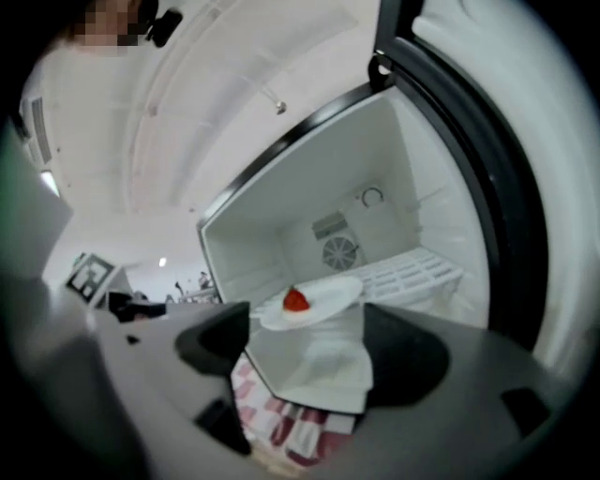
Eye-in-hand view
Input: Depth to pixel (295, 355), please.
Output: approx. 29.9 cm
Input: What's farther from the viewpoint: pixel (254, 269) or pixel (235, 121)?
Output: pixel (235, 121)
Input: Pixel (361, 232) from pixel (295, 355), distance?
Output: approx. 35.0 cm
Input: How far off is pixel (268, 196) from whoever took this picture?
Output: approx. 21.6 cm
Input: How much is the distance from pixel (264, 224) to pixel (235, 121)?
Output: approx. 281.7 cm
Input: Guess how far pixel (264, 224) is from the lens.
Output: approx. 33.3 cm
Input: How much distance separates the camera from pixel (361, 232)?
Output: approx. 30.5 cm
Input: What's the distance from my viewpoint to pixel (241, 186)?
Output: approx. 18.1 cm
